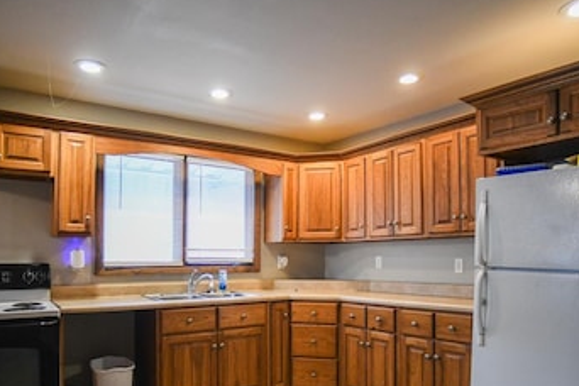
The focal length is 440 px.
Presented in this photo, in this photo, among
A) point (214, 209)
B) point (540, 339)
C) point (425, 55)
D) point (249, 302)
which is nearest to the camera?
point (540, 339)

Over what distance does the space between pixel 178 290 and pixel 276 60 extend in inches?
83.5

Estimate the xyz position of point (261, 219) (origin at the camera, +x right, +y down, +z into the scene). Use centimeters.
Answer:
(-30, 29, 444)

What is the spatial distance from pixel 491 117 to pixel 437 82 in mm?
659

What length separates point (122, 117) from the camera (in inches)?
149

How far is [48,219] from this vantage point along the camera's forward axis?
3.29 meters

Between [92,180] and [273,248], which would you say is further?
[273,248]

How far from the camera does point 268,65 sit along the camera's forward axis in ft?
9.93

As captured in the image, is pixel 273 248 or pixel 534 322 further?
pixel 273 248

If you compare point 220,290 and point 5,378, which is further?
point 220,290

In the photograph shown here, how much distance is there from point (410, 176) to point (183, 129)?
6.67 feet

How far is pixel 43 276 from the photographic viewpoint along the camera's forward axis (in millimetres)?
3148

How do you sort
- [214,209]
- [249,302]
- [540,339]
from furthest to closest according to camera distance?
[214,209] > [249,302] > [540,339]

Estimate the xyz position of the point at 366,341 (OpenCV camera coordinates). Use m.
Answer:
(0.60, 1.18, 3.38)

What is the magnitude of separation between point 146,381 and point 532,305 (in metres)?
2.65

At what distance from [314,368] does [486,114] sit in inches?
90.7

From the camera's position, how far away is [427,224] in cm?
348

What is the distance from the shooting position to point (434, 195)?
346 centimetres

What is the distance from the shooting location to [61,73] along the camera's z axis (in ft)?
10.1

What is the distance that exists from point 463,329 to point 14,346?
2.82m

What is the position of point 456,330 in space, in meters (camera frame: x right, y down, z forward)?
(1.08, 0.92, 2.84)

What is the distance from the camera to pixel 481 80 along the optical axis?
10.9 ft

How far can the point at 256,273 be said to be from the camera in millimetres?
4334
